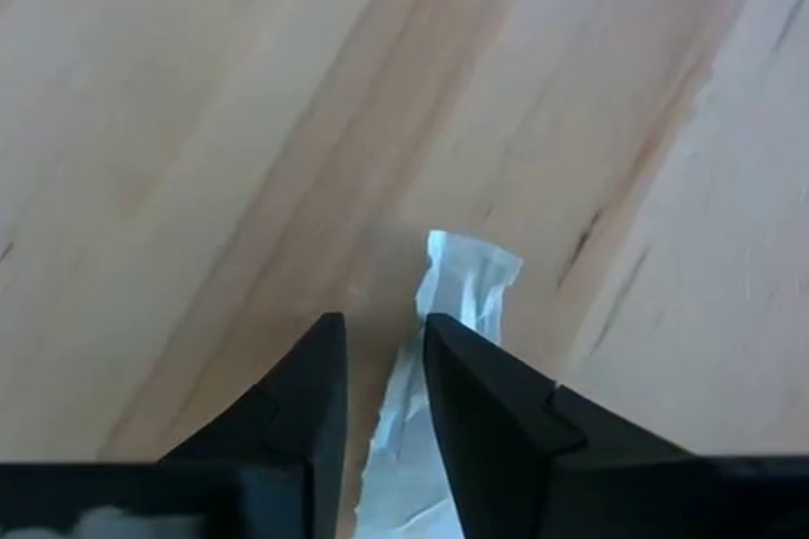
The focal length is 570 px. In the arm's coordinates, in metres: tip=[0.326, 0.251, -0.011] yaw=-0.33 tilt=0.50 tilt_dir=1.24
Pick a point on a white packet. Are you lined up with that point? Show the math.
White packet: pixel (406, 461)
Where the gripper would land: (401, 347)
Error right in the picture: about 0.000 m
Error up in the picture: about -0.020 m
Picture right, in the arm's axes = (cos(yaw), sin(yaw)) = (cos(-0.33), sin(-0.33)) = (0.946, -0.324)
Picture up, in the arm's axes = (-sin(yaw), cos(yaw)) = (0.324, 0.946)
Move = error right * picture right + error up * picture up = 0.000 * (0.946, -0.324) + (-0.020) * (0.324, 0.946) = (-0.006, -0.019) m
New position = tip + move = (0.326, 0.251) + (-0.006, -0.019) = (0.320, 0.232) m
Distance to move = sqrt((-0.006)^2 + (-0.019)^2) = 0.01992 m
Lined up (within 0.02 m)? 0.01992 < 0.02, so yes
